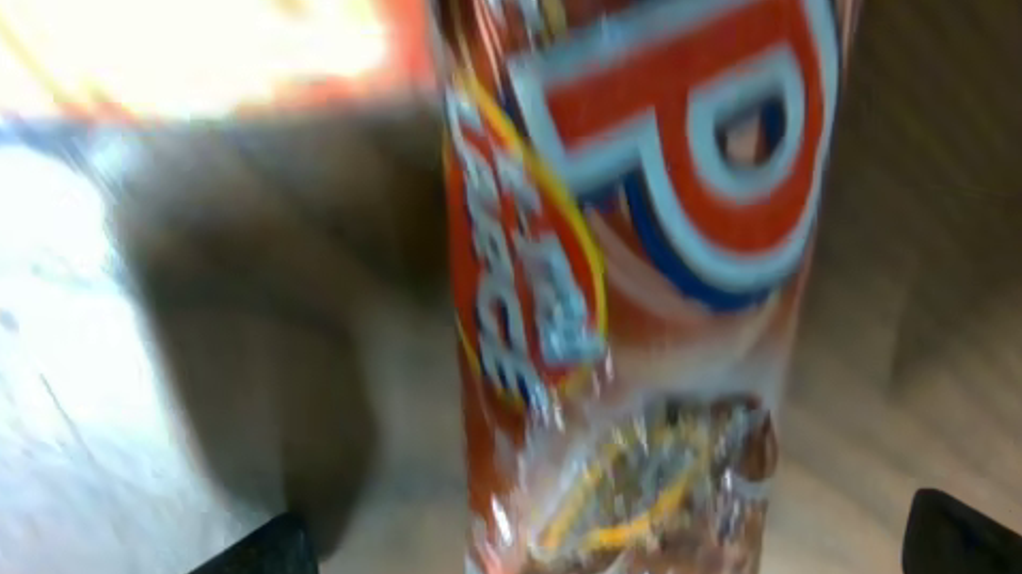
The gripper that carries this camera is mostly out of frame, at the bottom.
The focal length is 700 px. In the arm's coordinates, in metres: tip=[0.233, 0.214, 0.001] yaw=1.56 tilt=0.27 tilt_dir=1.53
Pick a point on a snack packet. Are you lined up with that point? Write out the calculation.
Snack packet: pixel (645, 41)
Where the gripper would land: (591, 566)
Gap right in the picture ≈ 0.001 m
Gap up in the picture ≈ 0.068 m
Picture right, in the arm's axes = (cos(yaw), sin(yaw)) = (cos(1.56), sin(1.56)) = (0.011, 1.000)
Picture up, in the arm's axes = (-sin(yaw), cos(yaw)) = (-1.000, 0.011)
Move = gap right × picture right + gap up × picture up = 0.001 × (0.011, 1.000) + 0.068 × (-1.000, 0.011) = (-0.068, 0.002) m
Goal = tip + move = (0.233, 0.214) + (-0.068, 0.002) = (0.165, 0.216) m
Distance to move = √((-0.068)² + 0.002²) = 0.068 m
Lined up (within 0.02 m)? 0.068 ≥ 0.02, so no
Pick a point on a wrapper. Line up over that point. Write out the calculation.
Wrapper: pixel (90, 26)
Where the gripper would land: (591, 566)
Gap right in the picture ≈ -0.046 m
Gap up in the picture ≈ 0.069 m
Picture right, in the arm's axes = (cos(yaw), sin(yaw)) = (cos(1.56), sin(1.56)) = (0.011, 1.000)
Picture up, in the arm's axes = (-sin(yaw), cos(yaw)) = (-1.000, 0.011)
Move = gap right × picture right + gap up × picture up = -0.046 × (0.011, 1.000) + 0.069 × (-1.000, 0.011) = (-0.070, -0.045) m
Goal = tip + move = (0.233, 0.214) + (-0.070, -0.045) = (0.163, 0.169) m
Distance to move = √((-0.070)² + (-0.045)²) = 0.083 m
Lined up already (within 0.02 m)? 0.083 ≥ 0.02, so no
